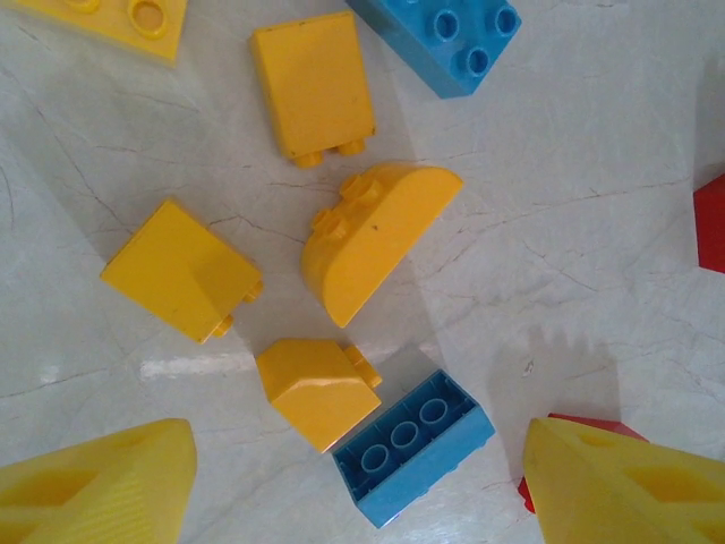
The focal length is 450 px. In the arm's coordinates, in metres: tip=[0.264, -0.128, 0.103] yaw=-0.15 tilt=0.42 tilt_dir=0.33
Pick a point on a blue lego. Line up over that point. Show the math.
Blue lego: pixel (419, 441)
Spot straight below the gripper: (274, 311)
Gap right in the picture ~ 0.053 m
Gap up in the picture ~ -0.058 m
Picture right, in the arm's axes = (cos(yaw), sin(yaw)) = (cos(-0.15), sin(-0.15)) = (0.989, -0.149)
Picture up, in the arm's axes = (-sin(yaw), cos(yaw)) = (0.149, 0.989)
Move = gap right * picture right + gap up * picture up = 0.053 * (0.989, -0.149) + (-0.058) * (0.149, 0.989) = (0.044, -0.065) m
New position = tip + move = (0.264, -0.128) + (0.044, -0.065) = (0.308, -0.193) m
Length of the move = sqrt(0.044**2 + (-0.065)**2) = 0.078 m
Lined up before moving (within 0.02 m)? 0.078 >= 0.02, so no
